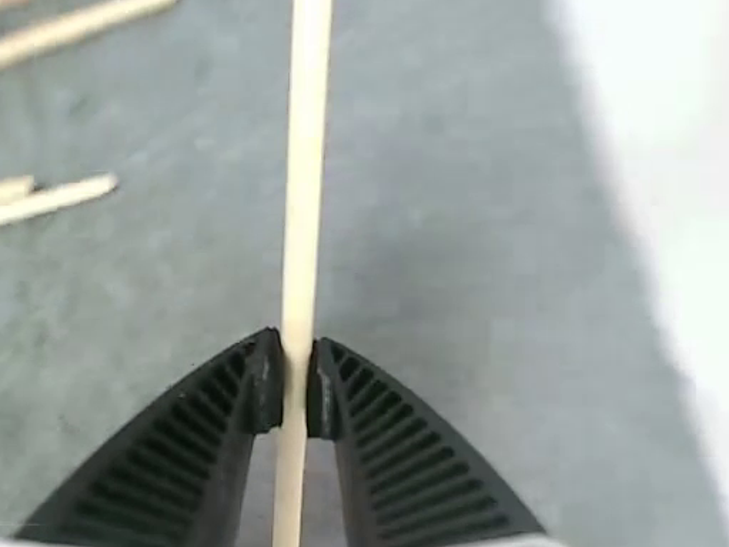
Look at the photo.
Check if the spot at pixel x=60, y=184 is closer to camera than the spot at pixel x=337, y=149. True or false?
True.
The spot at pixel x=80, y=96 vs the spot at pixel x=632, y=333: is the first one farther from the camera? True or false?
False.
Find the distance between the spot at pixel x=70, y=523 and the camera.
8.0 cm.
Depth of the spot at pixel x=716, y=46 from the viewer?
28.4 cm.
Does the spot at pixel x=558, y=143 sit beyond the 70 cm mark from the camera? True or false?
False.
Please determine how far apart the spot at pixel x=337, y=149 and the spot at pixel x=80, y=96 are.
10.2 cm.
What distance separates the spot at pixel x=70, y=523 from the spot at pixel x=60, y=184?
15.9 cm.
